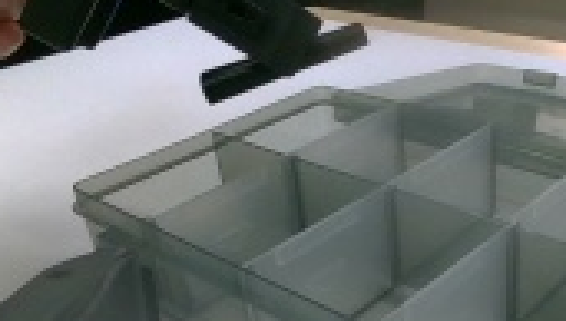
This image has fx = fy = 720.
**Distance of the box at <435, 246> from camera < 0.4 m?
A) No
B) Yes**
B)

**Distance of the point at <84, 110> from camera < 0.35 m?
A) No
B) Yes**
A)

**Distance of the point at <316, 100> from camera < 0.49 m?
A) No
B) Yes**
B)

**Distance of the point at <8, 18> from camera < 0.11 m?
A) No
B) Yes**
A)

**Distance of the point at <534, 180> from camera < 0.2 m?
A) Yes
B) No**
B)

